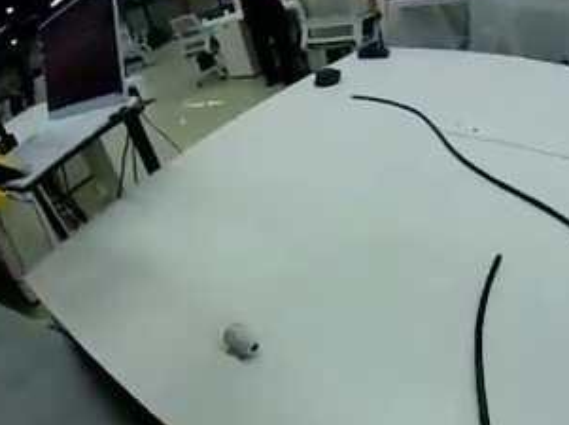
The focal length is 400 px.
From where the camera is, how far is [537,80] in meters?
0.755

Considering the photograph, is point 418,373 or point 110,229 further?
point 110,229

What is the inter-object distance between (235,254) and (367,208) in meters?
0.164

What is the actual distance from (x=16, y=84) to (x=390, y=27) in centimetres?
554.9

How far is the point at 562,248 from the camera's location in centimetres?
33.7

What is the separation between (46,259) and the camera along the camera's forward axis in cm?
58.3

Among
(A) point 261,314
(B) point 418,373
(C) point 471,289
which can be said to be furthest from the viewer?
(A) point 261,314

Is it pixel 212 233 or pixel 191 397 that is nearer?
pixel 191 397

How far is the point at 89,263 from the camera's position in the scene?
0.529 m

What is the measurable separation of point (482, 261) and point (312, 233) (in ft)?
0.626

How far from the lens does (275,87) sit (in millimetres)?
3862

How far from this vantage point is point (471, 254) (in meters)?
0.365

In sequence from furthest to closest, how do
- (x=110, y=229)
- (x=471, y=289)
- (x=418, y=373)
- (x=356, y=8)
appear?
(x=356, y=8) → (x=110, y=229) → (x=471, y=289) → (x=418, y=373)

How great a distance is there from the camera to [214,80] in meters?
4.906

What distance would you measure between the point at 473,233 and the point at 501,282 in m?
0.075

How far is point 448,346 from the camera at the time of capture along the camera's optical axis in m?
0.286

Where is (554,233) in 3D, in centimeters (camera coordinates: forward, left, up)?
(35.8, -28.9, -1.0)

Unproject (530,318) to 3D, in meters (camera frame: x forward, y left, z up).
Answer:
(0.284, -0.210, -0.081)

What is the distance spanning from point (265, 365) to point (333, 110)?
0.580 metres

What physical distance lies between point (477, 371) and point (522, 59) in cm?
99.9

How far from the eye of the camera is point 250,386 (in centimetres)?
30.0

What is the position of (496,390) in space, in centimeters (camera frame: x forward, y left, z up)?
(24.2, -15.8, -12.4)

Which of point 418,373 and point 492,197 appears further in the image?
point 492,197
